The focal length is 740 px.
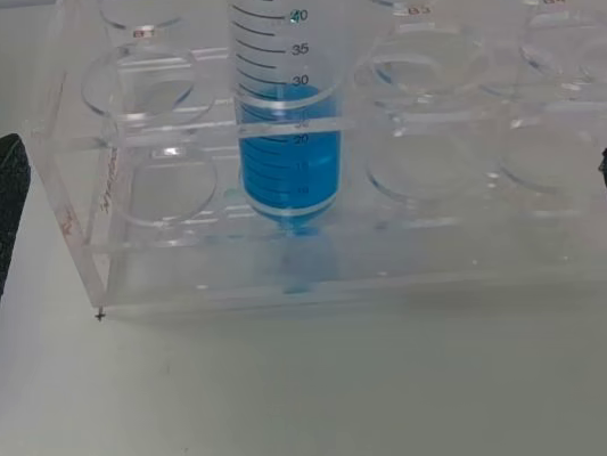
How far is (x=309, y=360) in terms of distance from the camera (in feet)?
0.759

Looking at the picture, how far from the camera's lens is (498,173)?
25.4 cm

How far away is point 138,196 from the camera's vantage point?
25.6cm

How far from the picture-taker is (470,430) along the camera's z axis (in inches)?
8.44

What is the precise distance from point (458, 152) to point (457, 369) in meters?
0.074

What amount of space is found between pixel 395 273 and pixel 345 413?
5.4cm

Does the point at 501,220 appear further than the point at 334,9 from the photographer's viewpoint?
Yes

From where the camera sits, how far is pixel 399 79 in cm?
26.7

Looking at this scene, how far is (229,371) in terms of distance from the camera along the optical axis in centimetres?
23.0

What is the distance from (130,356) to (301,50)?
0.391 feet

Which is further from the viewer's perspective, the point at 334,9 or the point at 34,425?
the point at 34,425

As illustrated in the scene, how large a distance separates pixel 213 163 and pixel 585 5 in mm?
155

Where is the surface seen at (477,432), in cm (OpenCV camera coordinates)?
(4.8, 5.7, 21.4)

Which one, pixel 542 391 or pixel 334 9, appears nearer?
pixel 334 9

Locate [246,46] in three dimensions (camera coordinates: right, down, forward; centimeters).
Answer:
(-1.4, -4.2, 16.9)

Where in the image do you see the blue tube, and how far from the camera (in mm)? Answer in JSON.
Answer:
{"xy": [286, 59], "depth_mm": 168}

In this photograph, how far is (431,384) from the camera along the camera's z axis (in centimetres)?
22.4

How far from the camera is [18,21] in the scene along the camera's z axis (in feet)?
1.220
